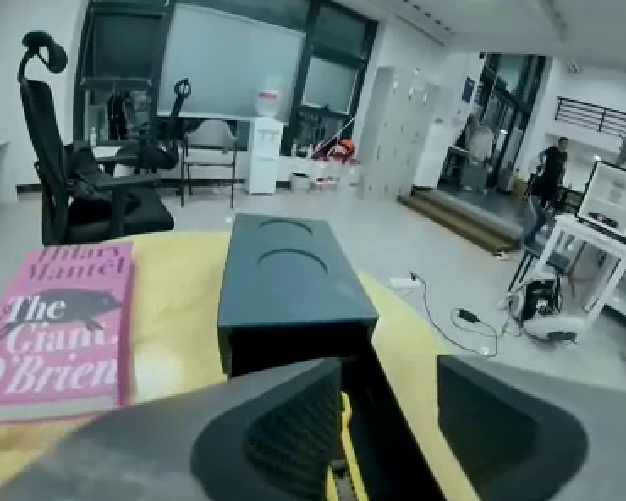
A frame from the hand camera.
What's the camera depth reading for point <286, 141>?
3.28 m
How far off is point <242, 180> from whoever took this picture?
3.11 m
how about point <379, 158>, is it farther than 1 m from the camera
yes
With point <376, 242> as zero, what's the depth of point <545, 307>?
-1.01 m
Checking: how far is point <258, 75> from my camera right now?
2.78 m
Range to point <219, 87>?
2.71 m
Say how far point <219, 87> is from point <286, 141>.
1.07 m
